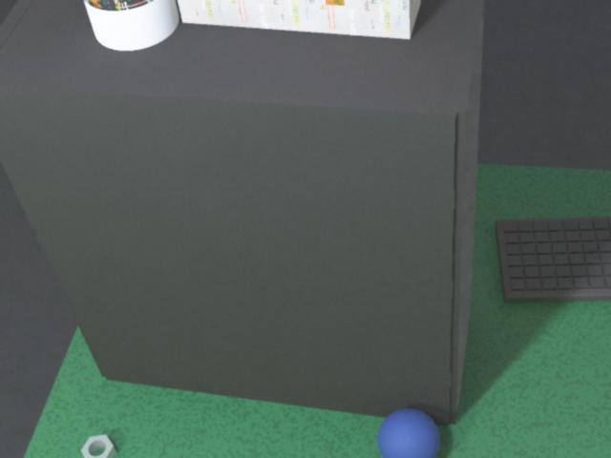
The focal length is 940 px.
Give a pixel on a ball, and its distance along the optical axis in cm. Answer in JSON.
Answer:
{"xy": [409, 435], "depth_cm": 97.9}

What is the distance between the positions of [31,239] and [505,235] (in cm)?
142.4

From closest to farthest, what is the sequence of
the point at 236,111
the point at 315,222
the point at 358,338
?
the point at 236,111, the point at 315,222, the point at 358,338

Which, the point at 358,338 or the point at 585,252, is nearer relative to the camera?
the point at 358,338

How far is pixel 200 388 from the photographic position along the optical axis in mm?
1111

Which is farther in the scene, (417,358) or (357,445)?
(357,445)

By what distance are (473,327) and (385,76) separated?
0.476 meters

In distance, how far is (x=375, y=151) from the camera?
2.499 ft

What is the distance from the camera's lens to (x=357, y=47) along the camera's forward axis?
78.4 centimetres

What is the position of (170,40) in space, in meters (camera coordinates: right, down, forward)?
(-0.117, -0.163, 0.817)

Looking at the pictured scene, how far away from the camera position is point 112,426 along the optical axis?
3.603 feet

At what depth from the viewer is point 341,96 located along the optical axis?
0.743 metres

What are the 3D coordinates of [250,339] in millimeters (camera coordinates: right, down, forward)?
(-59, 118, 1008)

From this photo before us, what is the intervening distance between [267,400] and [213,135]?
0.416 metres

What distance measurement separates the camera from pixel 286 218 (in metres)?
0.848

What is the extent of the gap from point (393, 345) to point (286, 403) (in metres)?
0.192

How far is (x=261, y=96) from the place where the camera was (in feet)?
2.471

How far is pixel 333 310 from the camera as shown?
937 millimetres
